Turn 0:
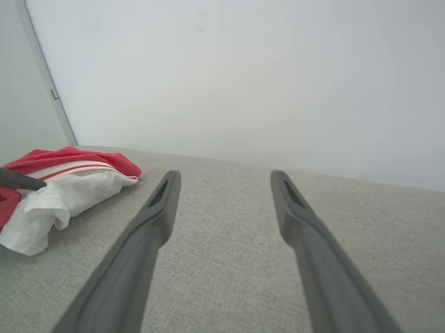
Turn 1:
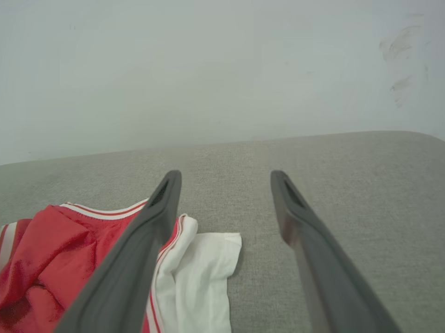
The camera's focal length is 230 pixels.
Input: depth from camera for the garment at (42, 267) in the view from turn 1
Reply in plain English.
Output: I'd say 8.4 in.
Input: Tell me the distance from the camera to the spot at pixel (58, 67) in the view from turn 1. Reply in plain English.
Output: Roughly 22.7 in from the viewpoint.
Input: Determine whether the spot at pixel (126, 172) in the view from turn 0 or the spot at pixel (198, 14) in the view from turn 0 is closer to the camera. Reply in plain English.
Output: The spot at pixel (126, 172) in the view from turn 0 is nearer.
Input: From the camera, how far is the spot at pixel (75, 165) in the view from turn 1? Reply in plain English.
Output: The camera is 17.8 in from the spot at pixel (75, 165) in the view from turn 1.
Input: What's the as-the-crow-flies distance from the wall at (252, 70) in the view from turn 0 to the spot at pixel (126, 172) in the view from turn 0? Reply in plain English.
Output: ~14.5 in
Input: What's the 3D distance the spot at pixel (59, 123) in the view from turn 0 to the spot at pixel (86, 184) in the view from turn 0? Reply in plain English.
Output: The distance is about 30.3 in.
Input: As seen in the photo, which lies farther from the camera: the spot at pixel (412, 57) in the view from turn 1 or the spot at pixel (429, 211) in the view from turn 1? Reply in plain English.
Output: The spot at pixel (412, 57) in the view from turn 1, by depth.
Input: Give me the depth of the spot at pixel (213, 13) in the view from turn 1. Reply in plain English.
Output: 18.8 in from the camera.
